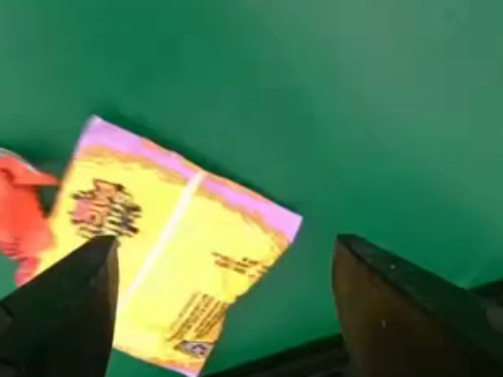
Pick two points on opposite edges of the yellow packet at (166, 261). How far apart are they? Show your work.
Real size ≈ 7.1 cm
Edge pixels: (54, 206), (239, 297)
Apparent size = sqrt((239 - 54)^2 + (297 - 206)^2) = 206 px
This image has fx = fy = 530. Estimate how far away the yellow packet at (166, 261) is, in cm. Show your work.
Depth = focal length * real size / apparent size = 530 * 7.1 / 206 = 18.3 cm
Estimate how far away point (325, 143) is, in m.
0.174
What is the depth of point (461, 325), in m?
0.069
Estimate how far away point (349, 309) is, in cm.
10.0
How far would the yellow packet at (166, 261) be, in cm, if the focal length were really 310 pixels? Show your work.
Depth = focal length * real size / apparent size = 310 * 7.1 / 206 = 10.7 cm
